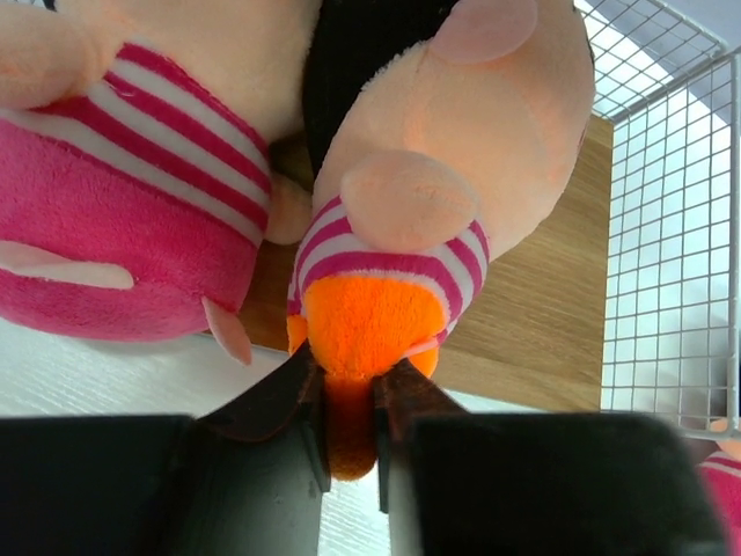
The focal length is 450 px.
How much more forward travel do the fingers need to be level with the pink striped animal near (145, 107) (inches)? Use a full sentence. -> The axial distance from the jaws to the pink striped animal near (145, 107) is 0.8 in.
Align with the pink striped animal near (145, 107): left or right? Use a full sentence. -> To reach the pink striped animal near (145, 107), the hand has to go left.
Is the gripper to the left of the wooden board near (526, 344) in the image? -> Yes
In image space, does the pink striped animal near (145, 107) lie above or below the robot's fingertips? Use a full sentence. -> In the photo, the pink striped animal near (145, 107) is above the robot's fingertips.
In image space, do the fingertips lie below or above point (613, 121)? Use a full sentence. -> The fingertips appear below point (613, 121) in the 2D image.
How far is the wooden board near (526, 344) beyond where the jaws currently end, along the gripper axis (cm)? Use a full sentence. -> The remaining forward travel before the fingers are even with the wooden board near (526, 344) is 4.2 cm.
